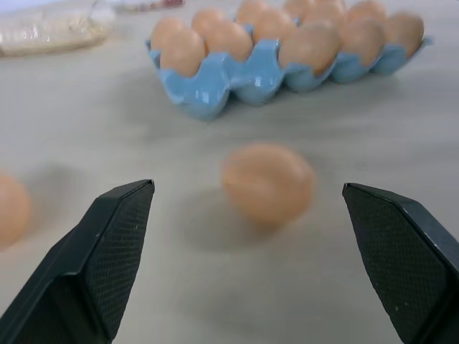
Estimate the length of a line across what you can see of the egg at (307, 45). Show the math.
True size ≈ 3.9 cm
Endpoints: (295, 33), (328, 66)
Apparent size = √((328 − 295)² + (66 − 33)²) = 47 px
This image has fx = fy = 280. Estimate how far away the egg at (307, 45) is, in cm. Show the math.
Distance from the camera = focal length × true size ÷ apparent size = 280 × 3.9 ÷ 47 = 23.2 cm
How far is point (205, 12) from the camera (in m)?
0.28
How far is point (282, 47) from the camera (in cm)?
23.9
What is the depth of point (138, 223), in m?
0.09
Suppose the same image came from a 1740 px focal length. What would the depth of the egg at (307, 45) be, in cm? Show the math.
Distance from the camera = focal length × true size ÷ apparent size = 1740 × 3.9 ÷ 47 = 144.4 cm
